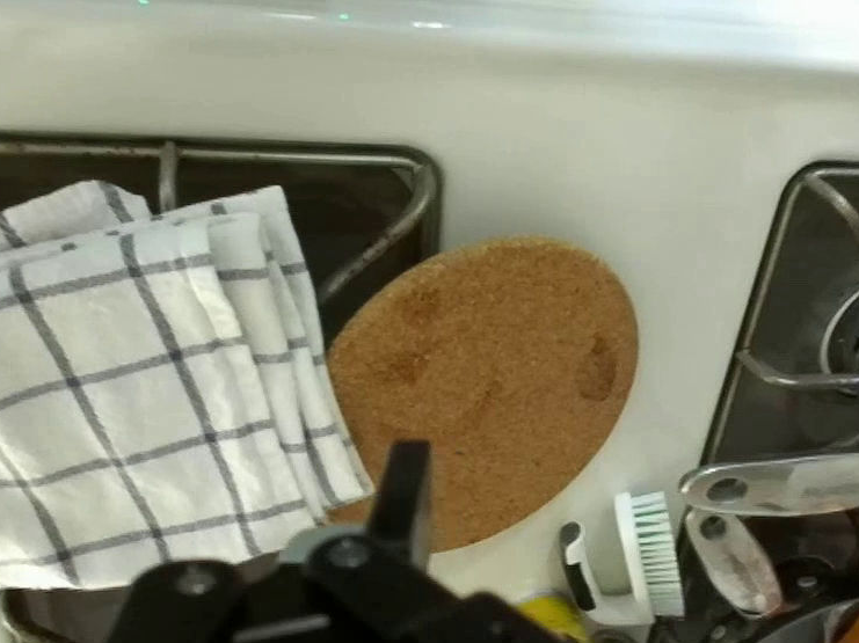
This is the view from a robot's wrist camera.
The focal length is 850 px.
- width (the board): 5.4 inches
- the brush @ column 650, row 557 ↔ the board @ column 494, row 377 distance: 7.8 inches
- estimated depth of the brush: 20.1 inches
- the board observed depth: 14.5 inches
